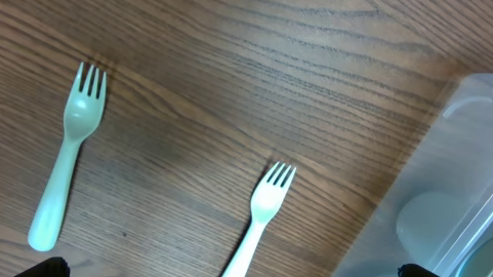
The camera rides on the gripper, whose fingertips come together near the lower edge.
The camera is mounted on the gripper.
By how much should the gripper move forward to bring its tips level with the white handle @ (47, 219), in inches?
Around 5.5 inches

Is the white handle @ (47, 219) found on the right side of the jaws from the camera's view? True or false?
False

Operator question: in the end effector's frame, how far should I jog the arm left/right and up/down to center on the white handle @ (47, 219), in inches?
Left: 5.7 inches / down: 3.3 inches

